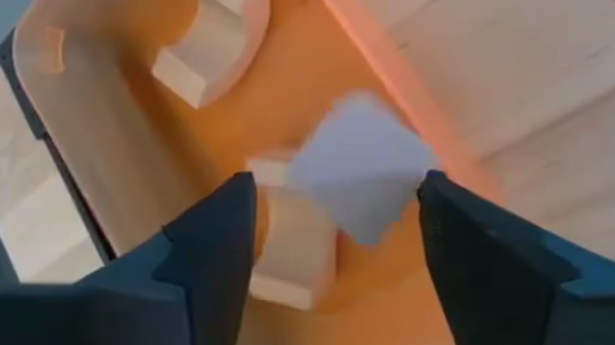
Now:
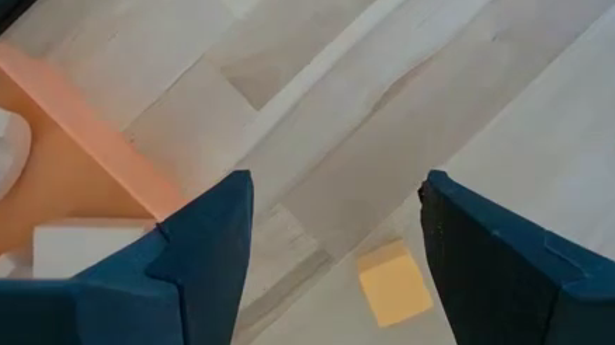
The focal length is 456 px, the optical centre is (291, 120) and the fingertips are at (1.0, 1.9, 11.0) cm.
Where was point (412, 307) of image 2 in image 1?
out of view
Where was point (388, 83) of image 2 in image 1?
out of view
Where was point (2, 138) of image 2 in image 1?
[236, 13]
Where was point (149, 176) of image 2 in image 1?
[425, 99]
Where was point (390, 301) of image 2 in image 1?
out of view
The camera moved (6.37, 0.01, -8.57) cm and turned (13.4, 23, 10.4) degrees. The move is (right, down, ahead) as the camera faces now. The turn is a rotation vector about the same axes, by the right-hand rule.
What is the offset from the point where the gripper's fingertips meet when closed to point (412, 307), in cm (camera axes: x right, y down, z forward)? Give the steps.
Same point in image 1: out of view, so can't triangulate
Depth ≈ 23.0 cm
Right of the camera = (x - centre x) × depth / focal length = (412 - 291) × 23.0 / 456 = 6.1 cm
Down from the camera = (y - centre y) × depth / focal length = (307 - 120) × 23.0 / 456 = 9.4 cm
Offset = (right, down, depth) - fingertips = (6.1, 9.4, 23.0) - (1.0, 1.9, 11.0) = (5.1, 7.5, 12.0) cm
Between the fingers? no
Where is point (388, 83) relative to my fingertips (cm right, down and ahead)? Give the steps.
Same point in image 1: out of view, so can't triangulate
Depth ≈ 26.7 cm
Right of the camera = (x - centre x) × depth / focal length = (388 - 291) × 26.7 / 456 = 5.7 cm
Down from the camera = (y - centre y) × depth / focal length = (83 - 120) × 26.7 / 456 = -2.2 cm
Offset = (right, down, depth) - fingertips = (5.7, -2.2, 26.7) - (1.0, 1.9, 11.0) = (4.7, -4.1, 15.7) cm
Between the fingers? no
